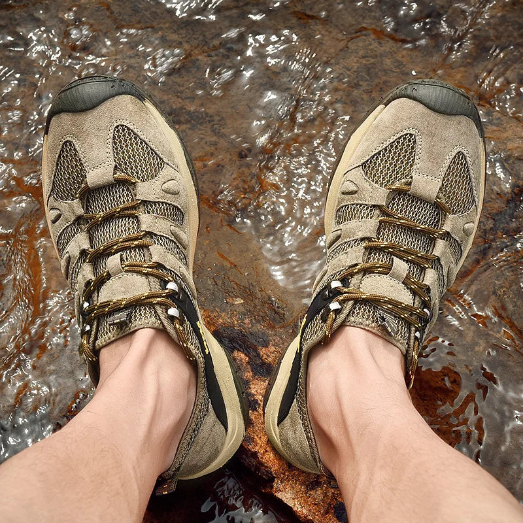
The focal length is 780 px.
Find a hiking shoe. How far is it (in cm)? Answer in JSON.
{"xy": [136, 249], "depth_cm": 51.1}
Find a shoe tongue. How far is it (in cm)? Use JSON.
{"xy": [100, 263], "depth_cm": 51.6}
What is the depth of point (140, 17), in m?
0.616
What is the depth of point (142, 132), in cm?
54.0
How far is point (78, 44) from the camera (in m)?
0.605
